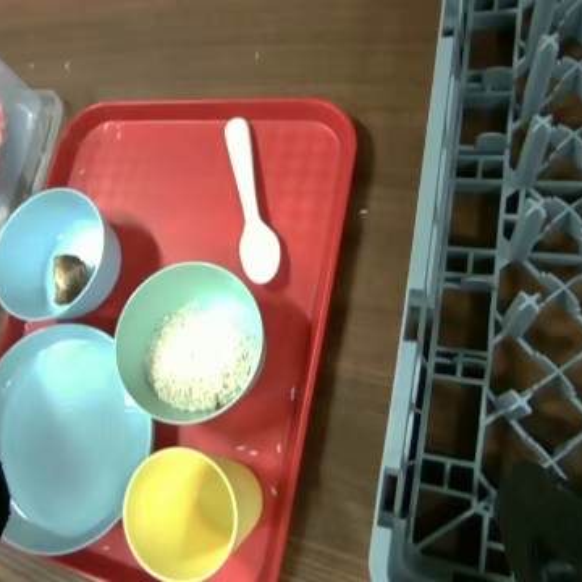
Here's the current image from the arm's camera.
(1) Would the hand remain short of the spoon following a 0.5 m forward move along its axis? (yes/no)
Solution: no
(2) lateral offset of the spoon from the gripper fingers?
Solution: 0.007 m right
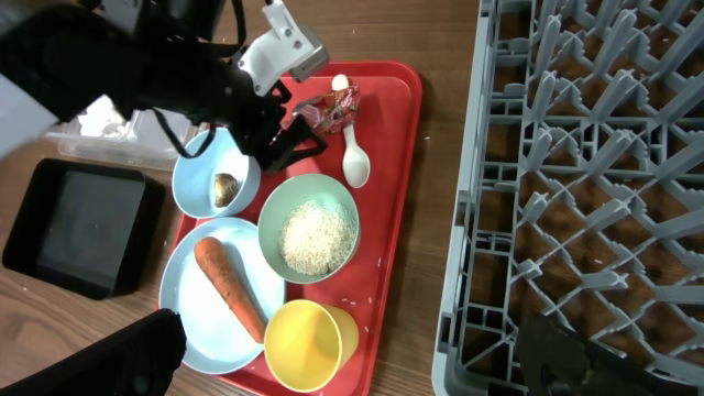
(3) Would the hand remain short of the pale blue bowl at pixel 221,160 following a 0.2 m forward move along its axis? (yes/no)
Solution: yes
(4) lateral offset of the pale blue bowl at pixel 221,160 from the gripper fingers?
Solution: 0.171 m left
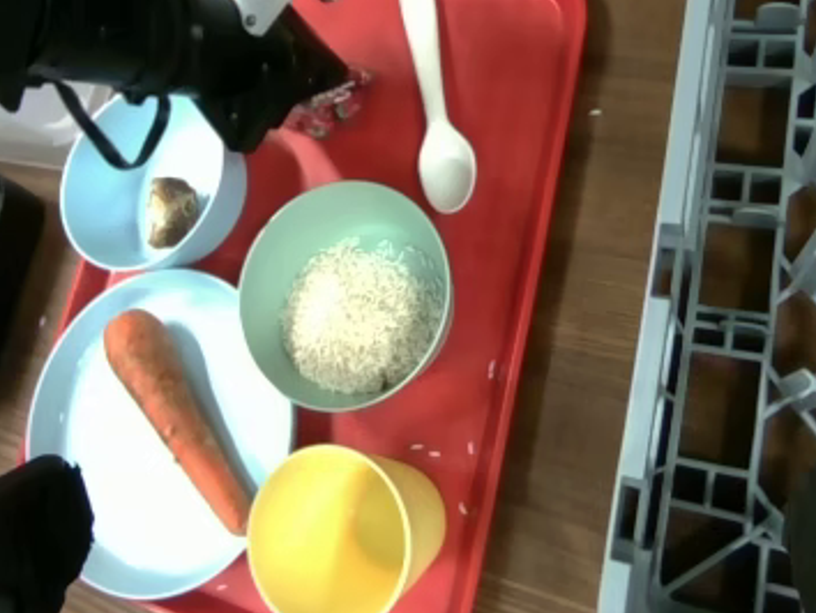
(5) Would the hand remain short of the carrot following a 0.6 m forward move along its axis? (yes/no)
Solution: no
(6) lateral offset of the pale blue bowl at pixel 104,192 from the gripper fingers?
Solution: 0.204 m left
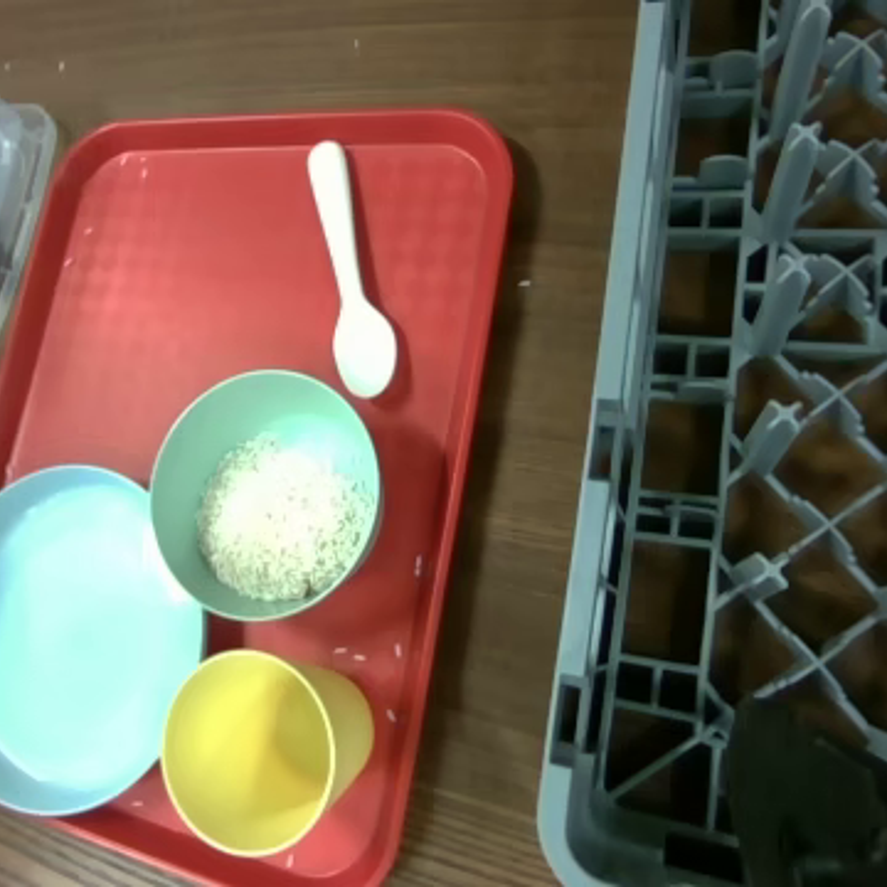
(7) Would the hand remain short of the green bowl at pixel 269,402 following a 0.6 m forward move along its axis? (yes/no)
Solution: no
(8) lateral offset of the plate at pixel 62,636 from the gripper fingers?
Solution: 0.161 m left
